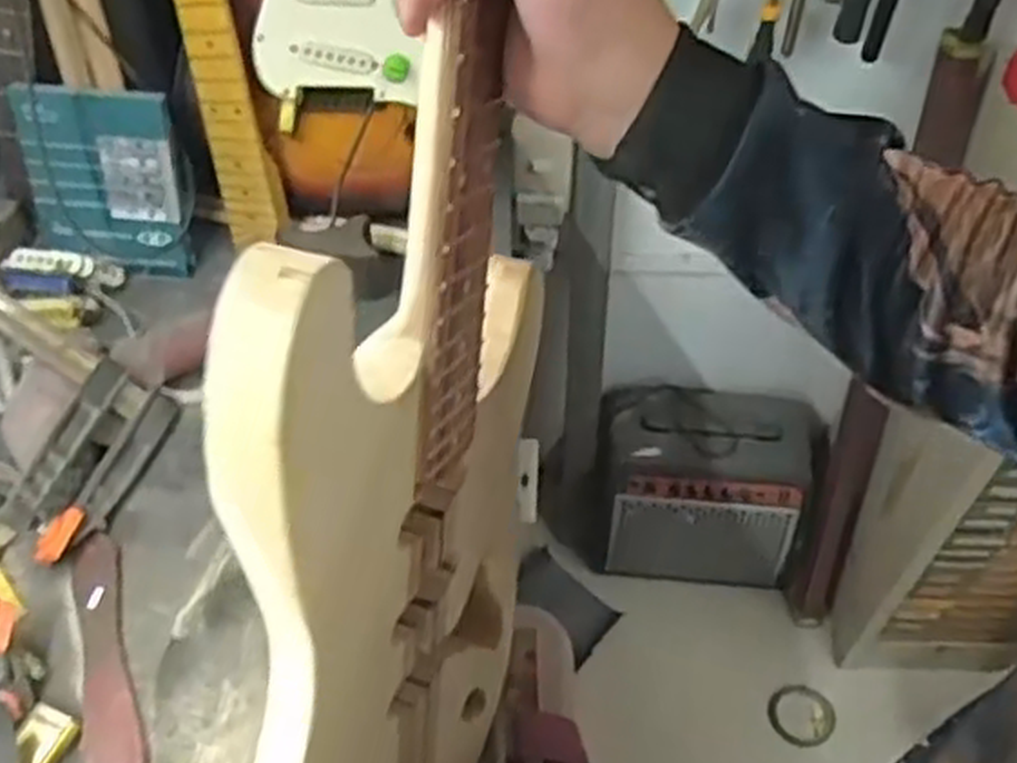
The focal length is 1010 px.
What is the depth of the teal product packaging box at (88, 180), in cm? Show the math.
Opposite edges: (131, 91), (131, 271)
Physical span ≈ 17.4 cm
Span in the image = 271 − 91 = 180 px
Depth = focal length × physical span ÷ span in the image = 1010 × 17.4 ÷ 180 = 97.6 cm
